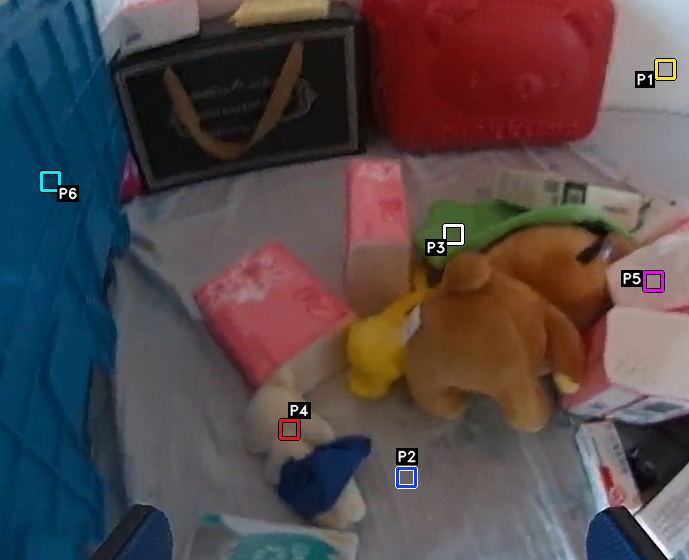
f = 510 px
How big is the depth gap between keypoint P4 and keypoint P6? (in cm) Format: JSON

{"result_cm": 5.5}

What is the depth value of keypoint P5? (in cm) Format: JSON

{"result_cm": 29.8}

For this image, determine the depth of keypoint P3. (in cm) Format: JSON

{"result_cm": 46.8}

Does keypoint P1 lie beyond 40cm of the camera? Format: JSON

{"result": true}

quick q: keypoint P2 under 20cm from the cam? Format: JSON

{"result": false}

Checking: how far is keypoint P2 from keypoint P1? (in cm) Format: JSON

{"result_cm": 83.1}

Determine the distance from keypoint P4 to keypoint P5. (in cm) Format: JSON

{"result_cm": 26.5}

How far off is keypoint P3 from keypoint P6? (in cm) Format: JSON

{"result_cm": 34.5}

